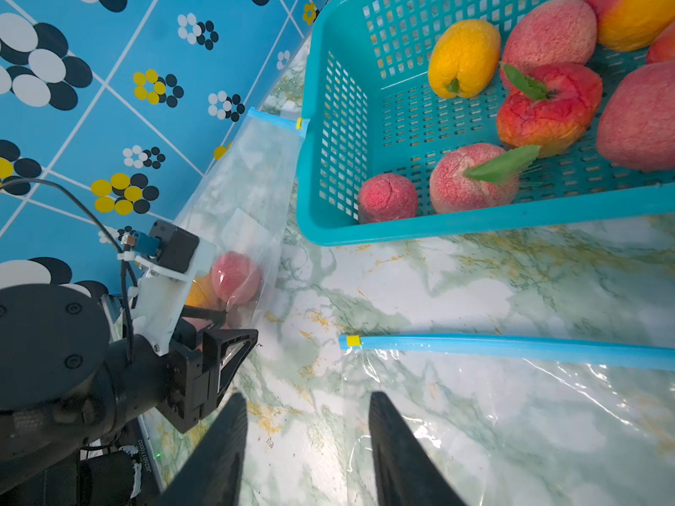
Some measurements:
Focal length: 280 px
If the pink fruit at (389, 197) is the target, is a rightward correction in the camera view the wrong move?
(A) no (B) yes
A

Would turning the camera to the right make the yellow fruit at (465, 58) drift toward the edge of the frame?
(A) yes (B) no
B

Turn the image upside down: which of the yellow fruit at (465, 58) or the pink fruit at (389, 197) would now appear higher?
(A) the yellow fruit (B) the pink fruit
B

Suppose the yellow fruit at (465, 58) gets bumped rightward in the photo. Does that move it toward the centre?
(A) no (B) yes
A

